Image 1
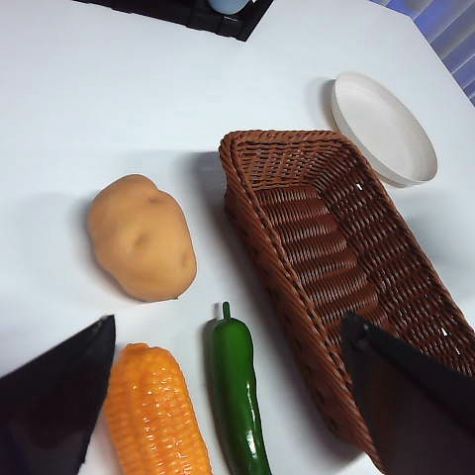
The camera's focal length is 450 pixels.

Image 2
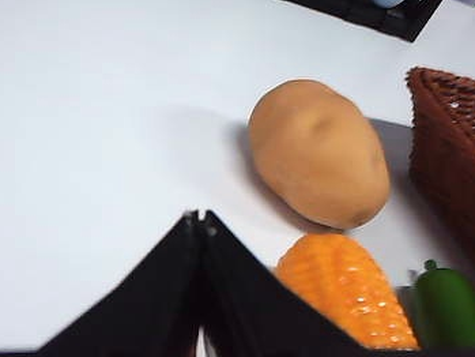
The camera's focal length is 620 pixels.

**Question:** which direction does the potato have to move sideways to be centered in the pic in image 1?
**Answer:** right

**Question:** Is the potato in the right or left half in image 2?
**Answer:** right

